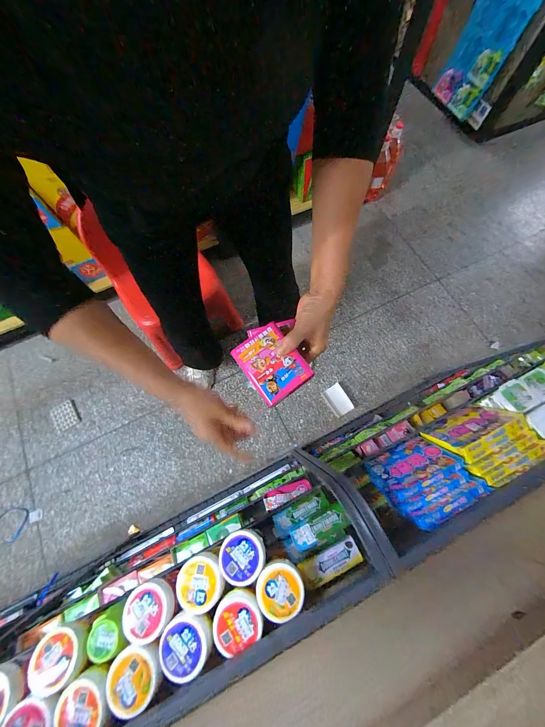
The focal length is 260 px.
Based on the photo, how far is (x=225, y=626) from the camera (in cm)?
28.7

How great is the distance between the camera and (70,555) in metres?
0.974

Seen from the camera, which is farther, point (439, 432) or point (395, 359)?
point (395, 359)

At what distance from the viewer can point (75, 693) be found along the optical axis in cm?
27.7

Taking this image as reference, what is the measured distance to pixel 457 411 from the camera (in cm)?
43.3

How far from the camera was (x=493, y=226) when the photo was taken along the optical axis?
142.8cm

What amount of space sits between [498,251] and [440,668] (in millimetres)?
1747

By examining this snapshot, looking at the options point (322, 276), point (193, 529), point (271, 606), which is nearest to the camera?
point (271, 606)

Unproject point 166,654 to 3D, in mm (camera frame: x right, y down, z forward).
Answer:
(-116, 319, 285)

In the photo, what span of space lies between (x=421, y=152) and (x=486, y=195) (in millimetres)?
466

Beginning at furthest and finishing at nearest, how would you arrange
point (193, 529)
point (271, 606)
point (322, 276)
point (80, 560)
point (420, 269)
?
point (420, 269), point (80, 560), point (193, 529), point (322, 276), point (271, 606)

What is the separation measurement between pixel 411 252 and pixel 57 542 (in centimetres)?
200.4

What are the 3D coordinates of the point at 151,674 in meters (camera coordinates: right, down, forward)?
(-0.129, 0.332, 0.279)

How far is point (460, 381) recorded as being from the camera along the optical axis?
2.179 feet

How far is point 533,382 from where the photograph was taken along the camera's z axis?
0.384 meters

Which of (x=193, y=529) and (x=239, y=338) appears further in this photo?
(x=239, y=338)

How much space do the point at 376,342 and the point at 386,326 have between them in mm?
101

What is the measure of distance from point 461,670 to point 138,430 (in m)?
1.141

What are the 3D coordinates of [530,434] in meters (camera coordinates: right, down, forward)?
(0.353, 0.097, 0.356)

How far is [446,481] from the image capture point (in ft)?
1.129

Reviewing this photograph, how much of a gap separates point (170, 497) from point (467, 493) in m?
1.004

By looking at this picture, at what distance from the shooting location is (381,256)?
132.4 centimetres

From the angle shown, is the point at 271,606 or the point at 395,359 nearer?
the point at 271,606
